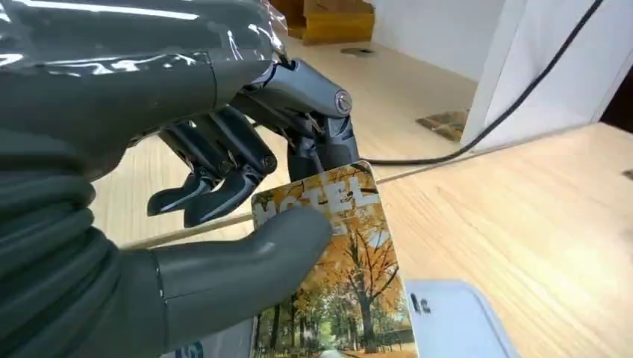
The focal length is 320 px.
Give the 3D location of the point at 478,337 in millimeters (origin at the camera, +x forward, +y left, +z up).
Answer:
(147, -73, -73)

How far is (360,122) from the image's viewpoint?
14.02 inches

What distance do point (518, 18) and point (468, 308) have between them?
20.5 cm

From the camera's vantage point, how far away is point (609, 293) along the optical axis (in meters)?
0.170

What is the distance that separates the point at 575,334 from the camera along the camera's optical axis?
150mm

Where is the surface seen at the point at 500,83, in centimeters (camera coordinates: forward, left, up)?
(25.4, -14.3, 7.8)

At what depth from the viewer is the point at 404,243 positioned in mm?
198

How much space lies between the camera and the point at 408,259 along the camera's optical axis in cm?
18.7

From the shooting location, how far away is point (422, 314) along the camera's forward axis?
0.157m

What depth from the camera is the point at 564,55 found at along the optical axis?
0.900 feet

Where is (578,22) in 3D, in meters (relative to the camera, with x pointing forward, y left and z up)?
(0.254, -0.207, 0.127)

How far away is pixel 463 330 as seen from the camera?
0.150m

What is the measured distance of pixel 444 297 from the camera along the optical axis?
16.5 centimetres
